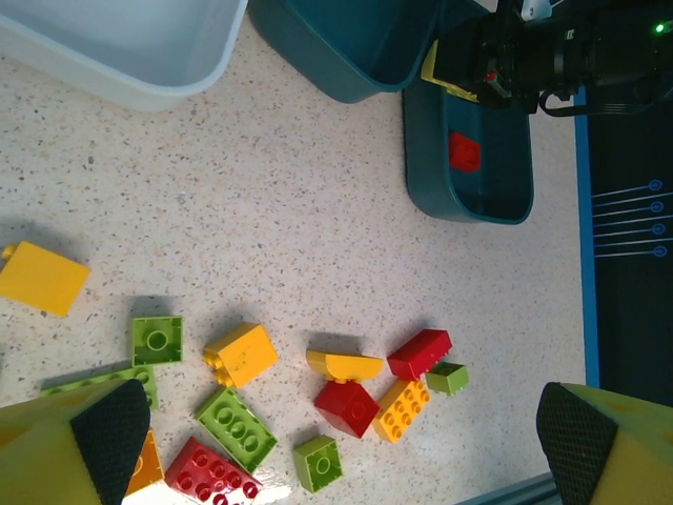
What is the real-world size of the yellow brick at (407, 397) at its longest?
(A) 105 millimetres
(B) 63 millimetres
B
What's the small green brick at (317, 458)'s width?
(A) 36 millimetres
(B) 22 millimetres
A
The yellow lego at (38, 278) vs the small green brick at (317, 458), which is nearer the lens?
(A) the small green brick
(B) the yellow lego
B
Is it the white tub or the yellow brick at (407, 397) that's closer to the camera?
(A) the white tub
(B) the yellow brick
A
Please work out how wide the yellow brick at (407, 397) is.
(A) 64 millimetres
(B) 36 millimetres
B
